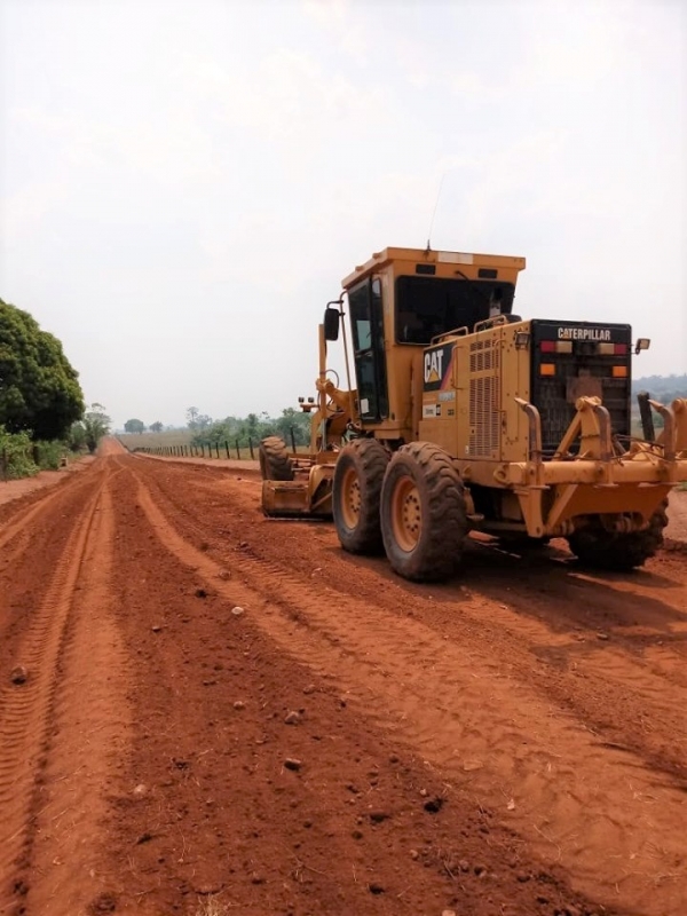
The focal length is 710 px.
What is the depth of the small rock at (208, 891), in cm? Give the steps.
Edge pixels: (195, 892), (220, 888)
Actual size ≈ 8.8 cm
Size in the image = sqrt((220 - 195)^2 + (892 - 888)^2) = 25 px
Distance from the camera = focal length * actual size / size in the image = 710 * 8.8 / 25 = 249.9 cm
